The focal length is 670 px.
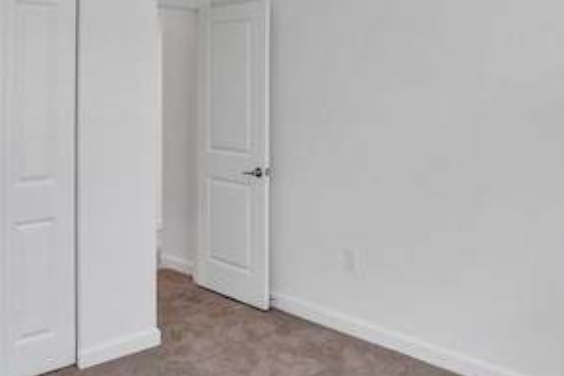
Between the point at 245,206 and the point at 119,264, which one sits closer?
the point at 119,264

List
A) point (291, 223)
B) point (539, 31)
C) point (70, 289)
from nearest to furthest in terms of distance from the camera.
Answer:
point (539, 31)
point (70, 289)
point (291, 223)

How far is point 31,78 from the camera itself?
133 inches

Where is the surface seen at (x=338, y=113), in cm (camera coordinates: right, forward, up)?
(35, 409, 46)

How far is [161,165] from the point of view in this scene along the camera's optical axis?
5.85 meters

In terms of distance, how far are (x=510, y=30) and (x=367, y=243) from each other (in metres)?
1.49

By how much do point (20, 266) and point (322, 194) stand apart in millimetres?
1778

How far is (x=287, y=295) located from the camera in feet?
14.9

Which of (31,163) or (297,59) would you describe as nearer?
(31,163)

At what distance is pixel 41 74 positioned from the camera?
3411 mm

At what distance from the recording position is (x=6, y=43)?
10.8 ft

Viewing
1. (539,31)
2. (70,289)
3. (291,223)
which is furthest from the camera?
(291,223)

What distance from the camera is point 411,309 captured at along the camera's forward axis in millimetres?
3807

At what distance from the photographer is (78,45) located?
3503mm

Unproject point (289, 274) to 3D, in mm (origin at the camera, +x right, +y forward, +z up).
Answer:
(55, 4526, -557)

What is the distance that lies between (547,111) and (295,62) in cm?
173

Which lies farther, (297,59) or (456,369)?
(297,59)

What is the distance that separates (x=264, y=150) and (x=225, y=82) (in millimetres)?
593

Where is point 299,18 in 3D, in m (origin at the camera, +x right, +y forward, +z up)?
(0.11, 4.25, 1.09)

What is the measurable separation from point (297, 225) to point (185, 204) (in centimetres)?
128

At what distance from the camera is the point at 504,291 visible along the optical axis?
3.37 m

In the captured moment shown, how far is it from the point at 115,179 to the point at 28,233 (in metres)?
0.52

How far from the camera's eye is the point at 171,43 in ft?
17.5
